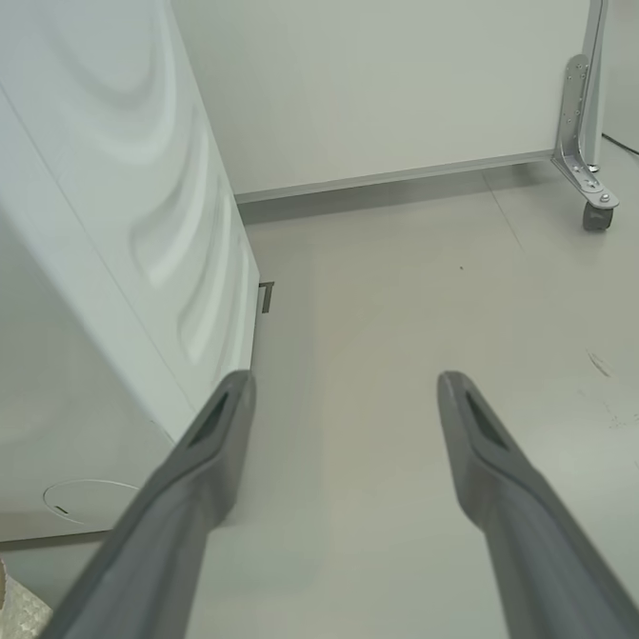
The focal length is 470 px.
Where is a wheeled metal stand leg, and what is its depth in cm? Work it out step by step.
Pixel: (567, 158)
Endpoints: (564, 81), (595, 231)
Apparent size = sqrt((595 - 564)^2 + (231 - 81)^2) = 153 px
Real size: about 24.1 cm
Distance from the camera = focal length * real size / apparent size = 470 * 24.1 / 153 = 74.0 cm
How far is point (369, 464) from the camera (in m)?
0.506
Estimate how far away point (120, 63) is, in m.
0.346
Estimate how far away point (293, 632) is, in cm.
39.9
